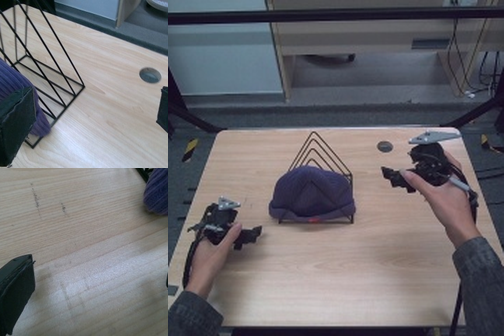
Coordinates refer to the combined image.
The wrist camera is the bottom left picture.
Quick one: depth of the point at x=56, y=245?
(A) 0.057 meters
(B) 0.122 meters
B

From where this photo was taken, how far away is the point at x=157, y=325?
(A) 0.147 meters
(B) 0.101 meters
B

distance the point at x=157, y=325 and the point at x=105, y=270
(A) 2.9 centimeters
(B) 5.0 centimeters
B

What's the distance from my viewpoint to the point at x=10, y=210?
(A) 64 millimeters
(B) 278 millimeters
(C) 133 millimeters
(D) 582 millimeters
C

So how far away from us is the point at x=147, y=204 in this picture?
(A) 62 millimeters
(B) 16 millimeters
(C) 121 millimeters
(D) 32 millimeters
C

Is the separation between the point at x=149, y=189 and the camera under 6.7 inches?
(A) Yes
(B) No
A

